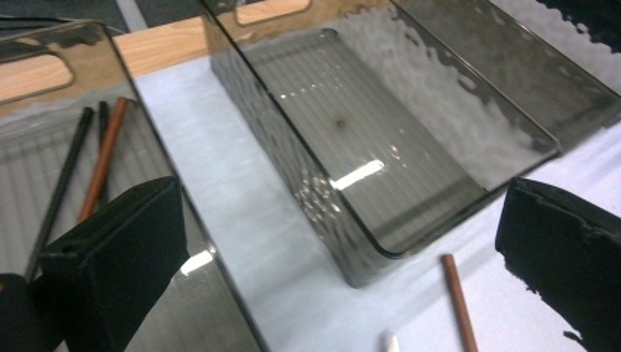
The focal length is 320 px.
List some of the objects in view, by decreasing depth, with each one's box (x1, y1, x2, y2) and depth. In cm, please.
transparent gray plastic bin: [202, 0, 620, 287]; 29.6 cm
transparent gray plastic bin: [400, 0, 621, 150]; 26.9 cm
black stick: [98, 101, 110, 207]; 26.7 cm
transparent gray plastic bin: [0, 22, 265, 352]; 24.0 cm
brown stick: [441, 254, 477, 352]; 22.7 cm
brown stick: [78, 97, 129, 223]; 22.7 cm

